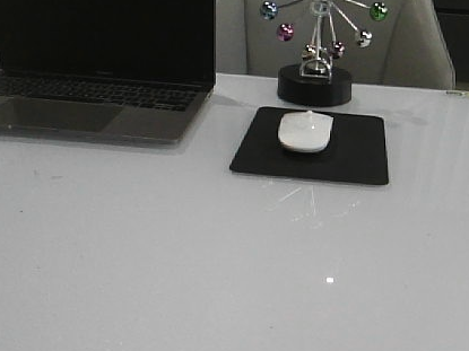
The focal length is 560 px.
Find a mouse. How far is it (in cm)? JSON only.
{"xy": [303, 133], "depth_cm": 60.6}
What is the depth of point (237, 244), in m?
0.45
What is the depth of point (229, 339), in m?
0.35
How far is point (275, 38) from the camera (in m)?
0.97
